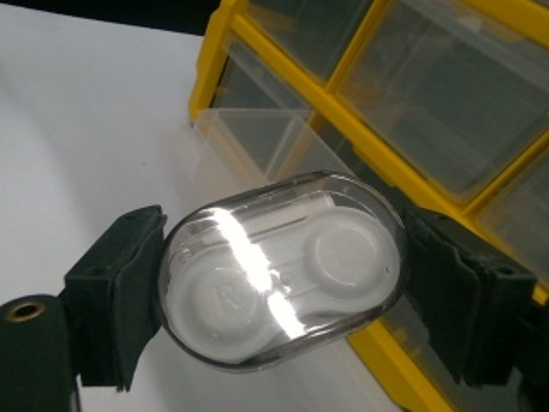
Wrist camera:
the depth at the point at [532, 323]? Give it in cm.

7

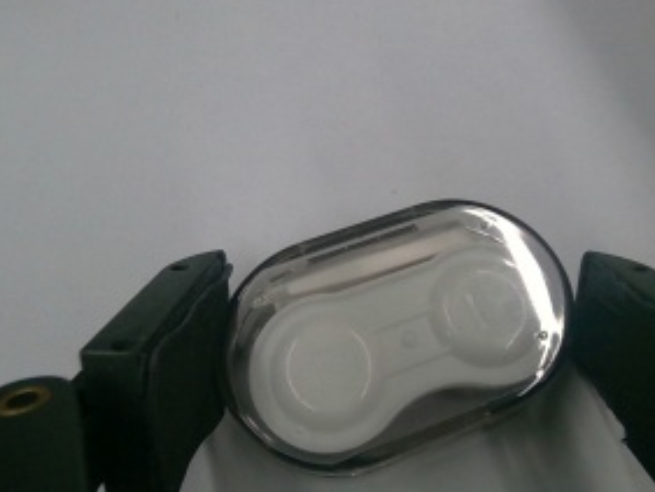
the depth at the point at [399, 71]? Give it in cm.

14

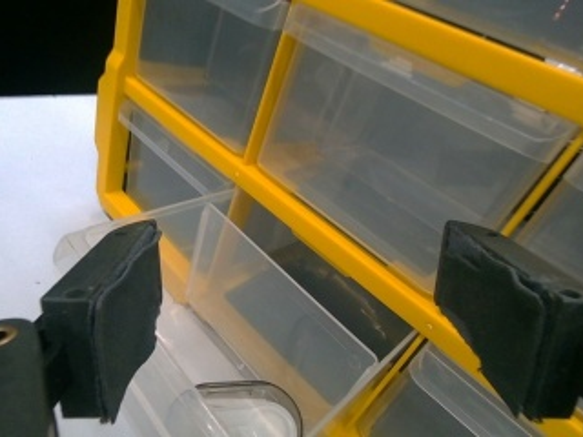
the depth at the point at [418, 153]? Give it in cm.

16

